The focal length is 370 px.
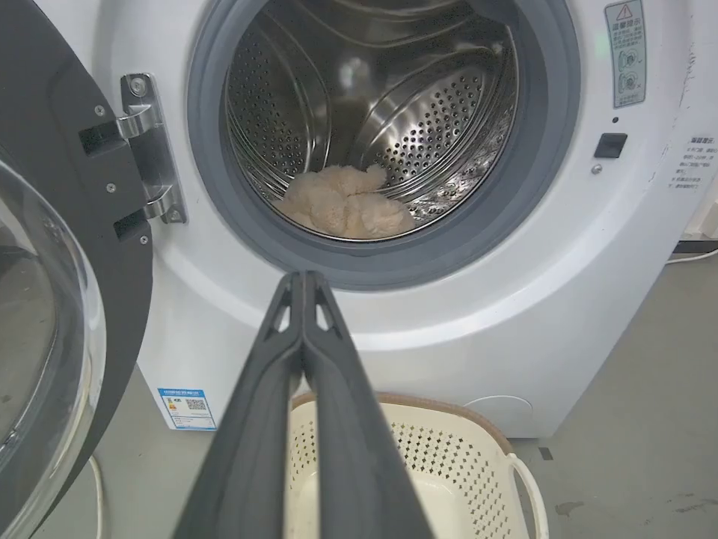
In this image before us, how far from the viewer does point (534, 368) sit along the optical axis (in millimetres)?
493

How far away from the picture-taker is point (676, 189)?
0.350 meters

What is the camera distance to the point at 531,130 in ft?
1.148

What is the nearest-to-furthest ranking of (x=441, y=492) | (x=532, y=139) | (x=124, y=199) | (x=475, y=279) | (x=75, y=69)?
1. (x=75, y=69)
2. (x=124, y=199)
3. (x=532, y=139)
4. (x=475, y=279)
5. (x=441, y=492)

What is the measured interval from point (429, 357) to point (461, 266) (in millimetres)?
128

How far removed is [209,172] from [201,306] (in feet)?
0.527

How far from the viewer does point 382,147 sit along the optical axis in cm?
60.8

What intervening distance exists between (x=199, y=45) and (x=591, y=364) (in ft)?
1.848

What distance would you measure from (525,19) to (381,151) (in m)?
0.341

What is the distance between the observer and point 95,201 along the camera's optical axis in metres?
0.255

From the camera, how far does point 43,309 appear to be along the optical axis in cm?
24.0

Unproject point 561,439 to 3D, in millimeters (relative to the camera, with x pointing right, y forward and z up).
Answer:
(330, 639, -279)

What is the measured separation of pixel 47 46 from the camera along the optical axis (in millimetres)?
198

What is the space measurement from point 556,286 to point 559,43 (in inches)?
9.27

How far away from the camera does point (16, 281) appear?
21.6 cm

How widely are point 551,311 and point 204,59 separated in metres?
0.432

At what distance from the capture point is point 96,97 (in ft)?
0.775

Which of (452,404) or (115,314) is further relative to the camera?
(452,404)

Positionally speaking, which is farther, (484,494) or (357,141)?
(357,141)

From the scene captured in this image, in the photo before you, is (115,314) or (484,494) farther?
(484,494)

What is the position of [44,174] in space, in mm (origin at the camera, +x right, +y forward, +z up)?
(-210, 215, 63)

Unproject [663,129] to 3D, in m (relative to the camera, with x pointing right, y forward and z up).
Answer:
(0.255, 0.324, 0.118)

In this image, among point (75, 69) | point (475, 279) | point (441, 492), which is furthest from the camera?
point (441, 492)
